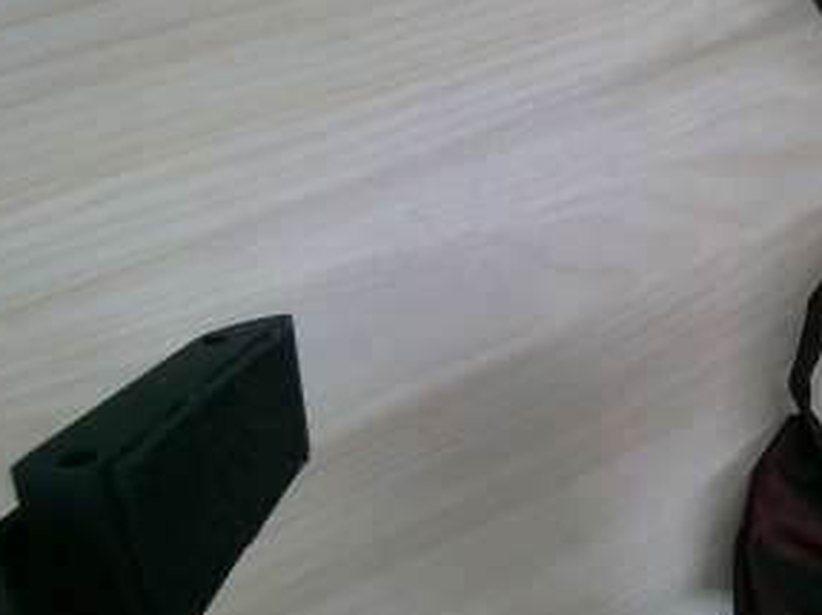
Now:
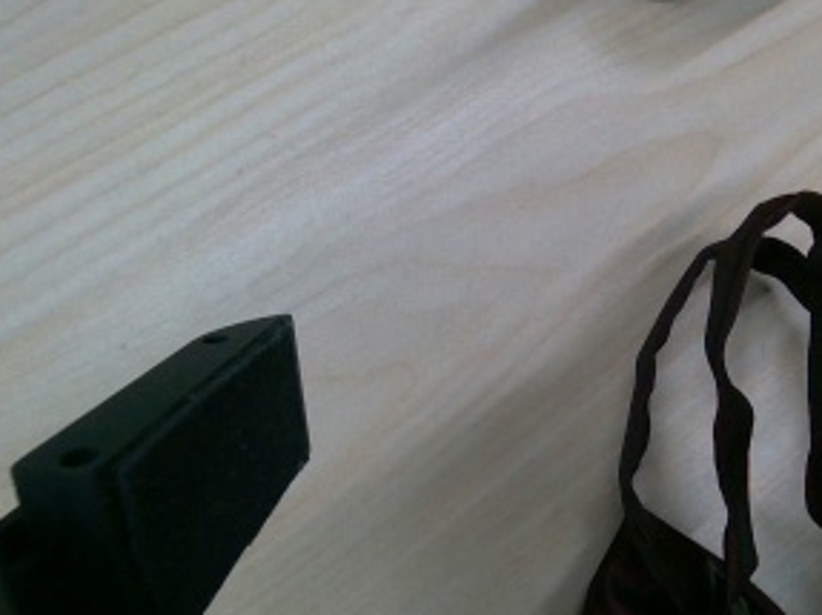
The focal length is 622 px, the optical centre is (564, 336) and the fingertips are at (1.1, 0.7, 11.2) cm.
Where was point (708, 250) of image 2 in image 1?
out of view
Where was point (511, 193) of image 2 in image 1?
[724, 156]
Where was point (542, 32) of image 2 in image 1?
[762, 44]
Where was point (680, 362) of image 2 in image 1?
out of view
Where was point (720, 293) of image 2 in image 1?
out of view
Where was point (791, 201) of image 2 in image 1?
out of view
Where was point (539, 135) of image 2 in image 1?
[752, 117]
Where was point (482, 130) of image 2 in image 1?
[708, 105]
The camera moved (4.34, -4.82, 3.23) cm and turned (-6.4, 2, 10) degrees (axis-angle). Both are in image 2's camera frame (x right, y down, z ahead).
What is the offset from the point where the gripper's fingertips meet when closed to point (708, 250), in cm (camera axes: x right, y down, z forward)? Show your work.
Match in image 1: out of view, so can't triangulate
Estimated depth ≈ 15.2 cm
Right of the camera = (x − centre x) × depth ÷ focal length = (708 − 564) × 15.2 ÷ 622 = 3.5 cm
Down from the camera = (y − centre y) × depth ÷ focal length = (250 − 336) × 15.2 ÷ 622 = -2.1 cm
Offset = (right, down, depth) − fingertips = (3.5, -2.1, 15.2) − (1.1, 0.7, 11.2) = (2.4, -2.8, 4.0) cm
Would the fingertips close on that exact spot? no
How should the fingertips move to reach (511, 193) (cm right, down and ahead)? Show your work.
Match in image 1: (724, 156)
Lens distortion: small
Without the rotation = (724, 156) rotated by (6.4, -2, -10) degrees = (666, 55)
Shift in x = 666 − 511 = 155 px
Pixels from centre = 666 − 564 = 102 px
Depth = (focal length × move right − pixels from centre × move ahead) ÷ shift = (622 × 4.34 − 102 × 3.23) ÷ 155 = (2699.48 − 329.46) ÷ 155 = 2370.02 ÷ 155 = 15.3 cm
Right of the camera = (x − centre x) × depth ÷ focal length = (511 − 564) × 15.3 ÷ 622 = -1.3 cm
Down from the camera = (y − centre y) × depth ÷ focal length = (193 − 336) × 15.3 ÷ 622 = -3.5 cm
Offset = (right, down, depth) − fingertips = (-1.3, -3.5, 15.3) − (1.1, 0.7, 11.2) = (-2.4, -4.2, 4.1) cm
Would the fingertips close on that exact spot? no
